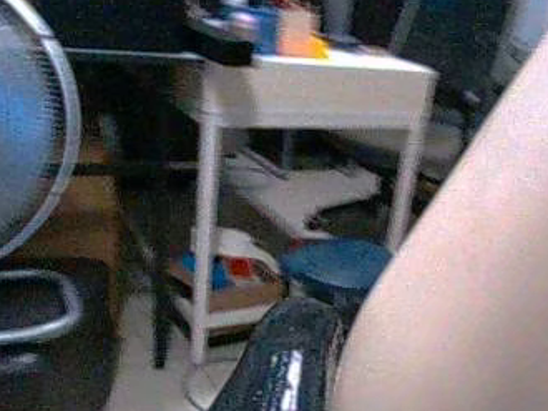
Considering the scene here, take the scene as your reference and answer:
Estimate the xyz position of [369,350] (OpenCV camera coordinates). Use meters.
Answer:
(0.009, 0.014, 0.065)

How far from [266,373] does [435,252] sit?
0.069ft

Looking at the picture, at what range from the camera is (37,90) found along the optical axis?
0.933 m

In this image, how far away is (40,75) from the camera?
0.938 meters

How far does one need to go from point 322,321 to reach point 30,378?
91.6 cm

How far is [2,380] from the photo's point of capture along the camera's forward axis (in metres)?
0.892

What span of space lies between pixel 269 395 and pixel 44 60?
954 mm

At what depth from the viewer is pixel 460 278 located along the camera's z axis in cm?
5.9

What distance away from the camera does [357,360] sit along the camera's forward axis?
6.6 centimetres

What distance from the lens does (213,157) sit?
1244 millimetres

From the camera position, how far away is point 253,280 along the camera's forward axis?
143.6cm

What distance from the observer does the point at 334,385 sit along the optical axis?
0.069 metres

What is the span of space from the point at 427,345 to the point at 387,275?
11 mm

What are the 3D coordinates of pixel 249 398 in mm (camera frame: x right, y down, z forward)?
(-2, 19, 64)

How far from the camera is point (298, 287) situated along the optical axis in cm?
124.6

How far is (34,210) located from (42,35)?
234mm

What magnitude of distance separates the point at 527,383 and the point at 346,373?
1.9 cm

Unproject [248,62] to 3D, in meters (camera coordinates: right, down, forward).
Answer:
(-0.040, -0.231, 1.132)
